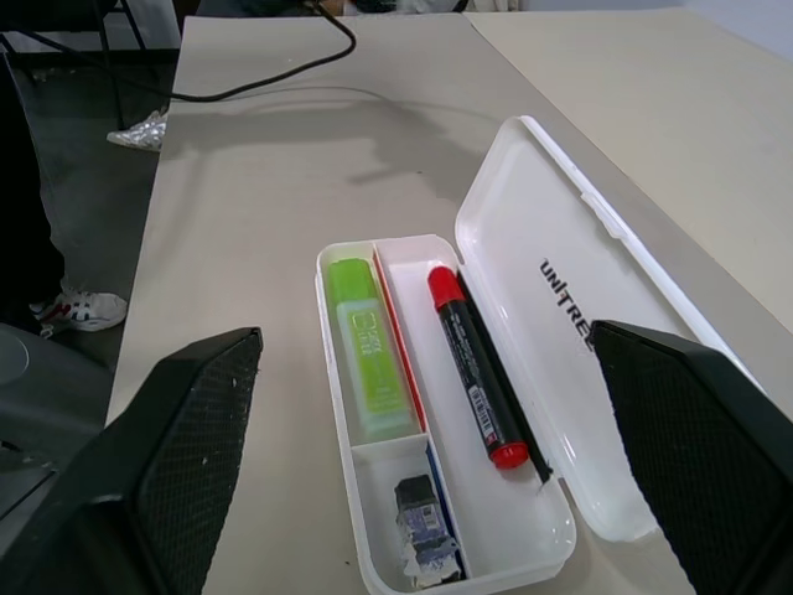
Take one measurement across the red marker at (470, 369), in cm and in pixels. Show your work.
True size: about 1.5 cm
Edges: (459, 374), (488, 362)
Size in the image = sqrt((488 - 459)^2 + (374 - 362)^2) = 31 px
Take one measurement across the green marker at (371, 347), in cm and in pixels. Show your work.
True size: about 2.4 cm
Edges: (345, 354), (393, 343)
Size in the image = sqrt((393 - 345)^2 + (354 - 343)^2) = 49 px
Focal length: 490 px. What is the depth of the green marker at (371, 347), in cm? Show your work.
Distance from the camera = focal length * true size / size in the image = 490 * 2.4 / 49 = 24.0 cm
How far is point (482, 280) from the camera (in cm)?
27.1
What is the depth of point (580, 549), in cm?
18.9
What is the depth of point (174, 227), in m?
0.325
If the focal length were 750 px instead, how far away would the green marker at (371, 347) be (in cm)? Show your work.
Distance from the camera = focal length * true size / size in the image = 750 * 2.4 / 49 = 36.7 cm
